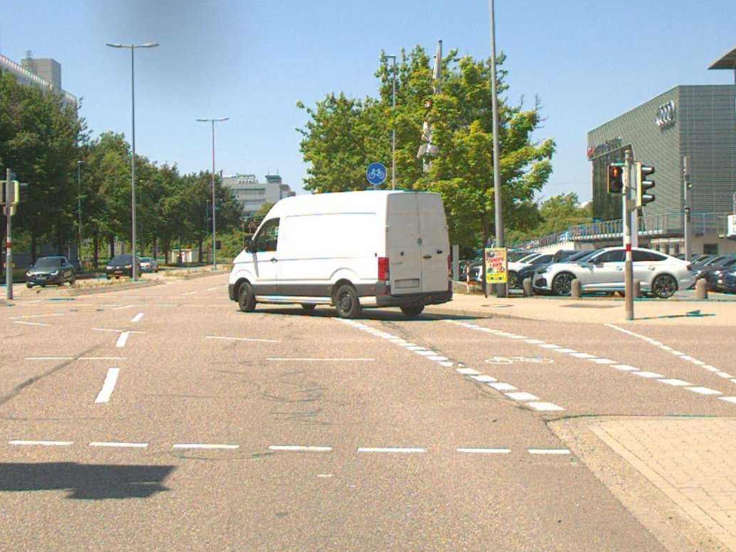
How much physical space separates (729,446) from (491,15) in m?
23.0

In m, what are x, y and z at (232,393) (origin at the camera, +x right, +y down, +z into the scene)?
(-1.37, 1.13, 11.58)

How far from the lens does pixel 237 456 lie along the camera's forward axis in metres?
8.16

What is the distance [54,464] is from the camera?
7729 mm

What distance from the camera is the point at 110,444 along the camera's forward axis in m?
8.53

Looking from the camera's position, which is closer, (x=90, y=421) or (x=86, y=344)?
(x=90, y=421)

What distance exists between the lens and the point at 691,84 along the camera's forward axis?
247 ft

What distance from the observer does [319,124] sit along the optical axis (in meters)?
65.4

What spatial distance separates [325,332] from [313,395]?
8232 millimetres

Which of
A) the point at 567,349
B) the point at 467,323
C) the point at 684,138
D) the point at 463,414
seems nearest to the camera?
the point at 463,414

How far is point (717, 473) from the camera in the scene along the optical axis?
7526 millimetres

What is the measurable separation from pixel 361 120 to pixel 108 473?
5935 centimetres

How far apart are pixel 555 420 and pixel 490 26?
21687 millimetres

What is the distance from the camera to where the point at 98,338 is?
18.2 m

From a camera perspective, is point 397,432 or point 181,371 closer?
point 397,432

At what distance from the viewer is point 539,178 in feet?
107

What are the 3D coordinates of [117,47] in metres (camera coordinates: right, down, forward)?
(-11.16, -9.71, 50.63)

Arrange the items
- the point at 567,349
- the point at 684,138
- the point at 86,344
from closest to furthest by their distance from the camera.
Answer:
1. the point at 567,349
2. the point at 86,344
3. the point at 684,138

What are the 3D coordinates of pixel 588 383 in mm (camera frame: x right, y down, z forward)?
(2344, 1085, 12169)

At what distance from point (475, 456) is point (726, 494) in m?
1.86

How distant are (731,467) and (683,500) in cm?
107

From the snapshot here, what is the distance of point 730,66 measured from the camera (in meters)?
65.8

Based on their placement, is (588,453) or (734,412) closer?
(588,453)
